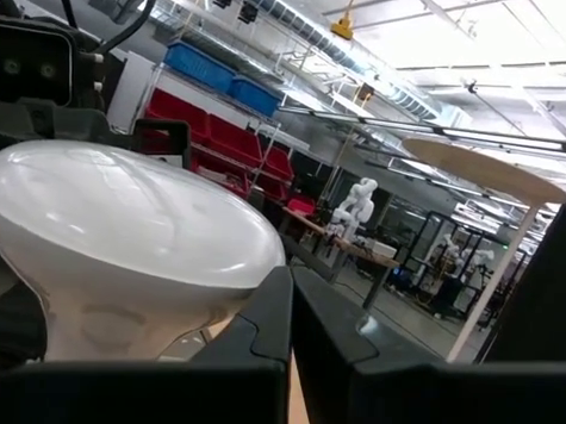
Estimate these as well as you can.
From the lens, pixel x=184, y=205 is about four inches away.
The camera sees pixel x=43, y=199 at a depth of three inches.
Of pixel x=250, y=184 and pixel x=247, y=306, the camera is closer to pixel x=247, y=306.
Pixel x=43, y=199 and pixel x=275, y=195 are one hundred forty-eight inches apart.
